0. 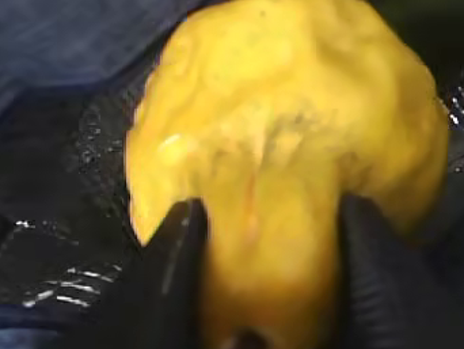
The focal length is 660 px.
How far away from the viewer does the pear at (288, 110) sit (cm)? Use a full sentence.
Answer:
The picture puts the pear at (288, 110) at a depth of 11.6 centimeters.
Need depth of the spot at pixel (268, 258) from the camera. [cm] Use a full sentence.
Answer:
In camera coordinates, the spot at pixel (268, 258) has a depth of 10.3 centimeters.
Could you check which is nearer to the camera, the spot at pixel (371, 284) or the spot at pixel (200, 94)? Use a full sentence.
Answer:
Between the spot at pixel (371, 284) and the spot at pixel (200, 94), the one closer to the camera is the spot at pixel (371, 284).
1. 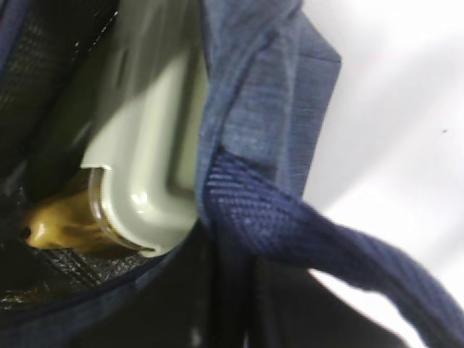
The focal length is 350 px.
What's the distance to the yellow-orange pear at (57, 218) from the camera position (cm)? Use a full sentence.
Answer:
Along the camera's viewing axis, the yellow-orange pear at (57, 218) is 18.2 centimeters out.
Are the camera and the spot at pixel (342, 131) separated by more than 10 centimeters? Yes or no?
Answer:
Yes.
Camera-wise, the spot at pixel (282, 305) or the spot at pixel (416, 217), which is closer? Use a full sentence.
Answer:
Of the spot at pixel (282, 305) and the spot at pixel (416, 217), nearest the camera position is the spot at pixel (282, 305).
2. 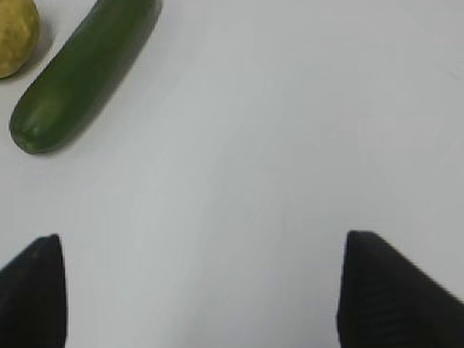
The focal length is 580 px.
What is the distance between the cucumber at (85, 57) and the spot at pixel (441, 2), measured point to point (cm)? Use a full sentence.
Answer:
The distance from the cucumber at (85, 57) to the spot at pixel (441, 2) is 29.9 centimeters.
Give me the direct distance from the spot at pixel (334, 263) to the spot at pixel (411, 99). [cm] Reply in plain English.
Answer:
Straight-line distance, the spot at pixel (334, 263) to the spot at pixel (411, 99): 14.8 centimeters.
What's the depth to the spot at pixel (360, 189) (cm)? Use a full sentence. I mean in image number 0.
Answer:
In camera coordinates, the spot at pixel (360, 189) has a depth of 12.2 centimeters.
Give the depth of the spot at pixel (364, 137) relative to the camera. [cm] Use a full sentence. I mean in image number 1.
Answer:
Measured from the camera, the spot at pixel (364, 137) is 23.2 centimeters away.
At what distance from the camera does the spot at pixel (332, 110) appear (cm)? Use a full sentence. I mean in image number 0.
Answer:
The spot at pixel (332, 110) has a depth from the camera of 11.8 centimeters.
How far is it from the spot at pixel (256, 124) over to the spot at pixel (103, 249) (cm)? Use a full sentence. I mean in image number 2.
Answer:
The spot at pixel (256, 124) and the spot at pixel (103, 249) sit about 14.0 centimeters from each other.
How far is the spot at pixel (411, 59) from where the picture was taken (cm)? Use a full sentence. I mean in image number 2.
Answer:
Seen from the camera, the spot at pixel (411, 59) lies at a depth of 45.4 centimeters.
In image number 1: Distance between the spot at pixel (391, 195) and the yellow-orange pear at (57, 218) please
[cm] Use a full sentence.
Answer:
A string stretched from the spot at pixel (391, 195) to the yellow-orange pear at (57, 218) would measure 19.4 centimeters.
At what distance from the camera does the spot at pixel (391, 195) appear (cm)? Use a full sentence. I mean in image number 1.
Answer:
The range from the camera to the spot at pixel (391, 195) is 22.5 centimeters.
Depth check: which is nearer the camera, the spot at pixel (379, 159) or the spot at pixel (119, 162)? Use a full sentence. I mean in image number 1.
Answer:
The nearer to the camera, of the spot at pixel (379, 159) and the spot at pixel (119, 162), is the spot at pixel (119, 162).
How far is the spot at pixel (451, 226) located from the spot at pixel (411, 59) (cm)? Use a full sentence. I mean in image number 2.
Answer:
From the spot at pixel (451, 226) to the spot at pixel (411, 59) it is 14.3 centimeters.
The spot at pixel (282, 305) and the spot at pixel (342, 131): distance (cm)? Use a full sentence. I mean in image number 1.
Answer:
distance from the spot at pixel (282, 305) to the spot at pixel (342, 131) is roughly 18.6 centimeters
